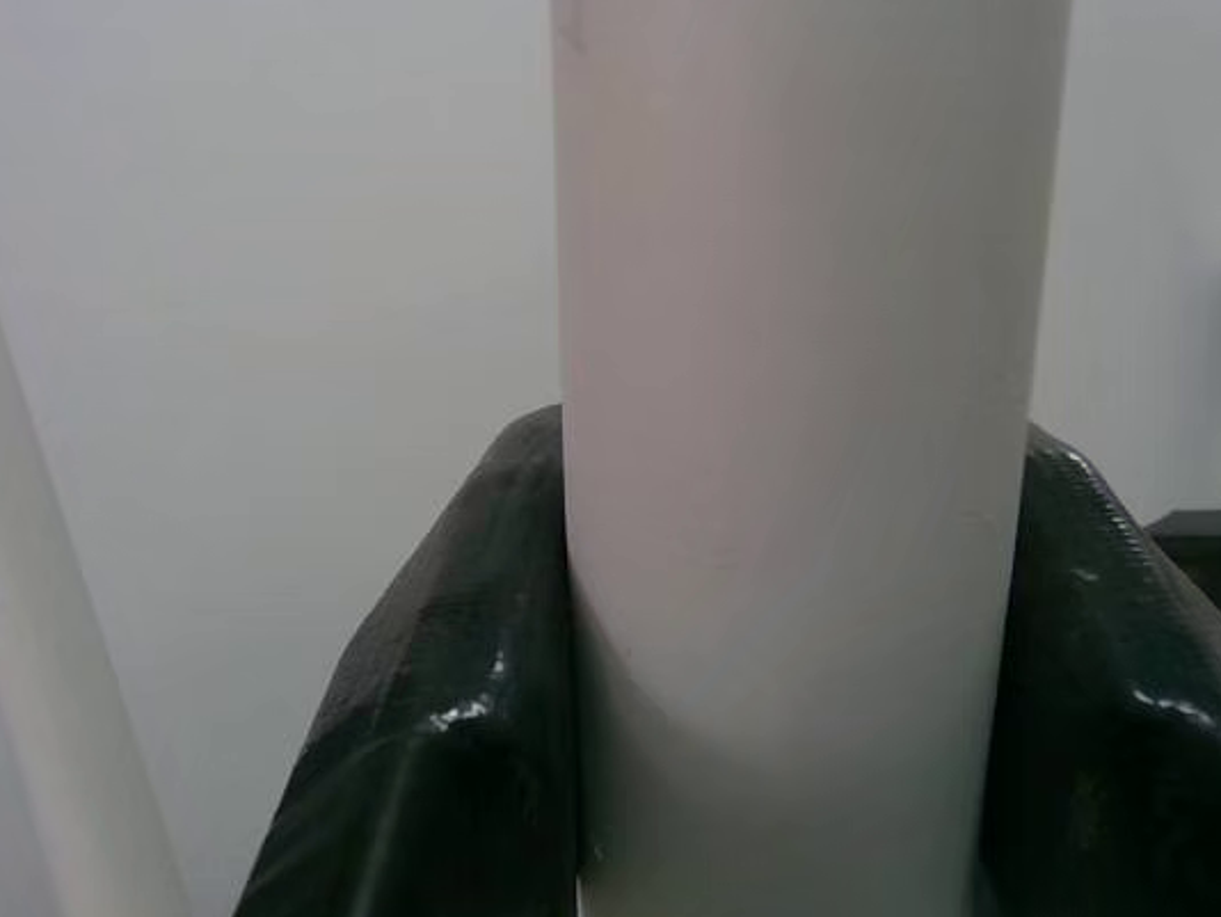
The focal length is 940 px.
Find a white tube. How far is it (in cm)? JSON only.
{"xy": [812, 26], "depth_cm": 5.4}
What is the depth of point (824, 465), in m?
0.057
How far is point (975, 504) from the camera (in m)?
0.061
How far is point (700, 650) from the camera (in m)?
0.061
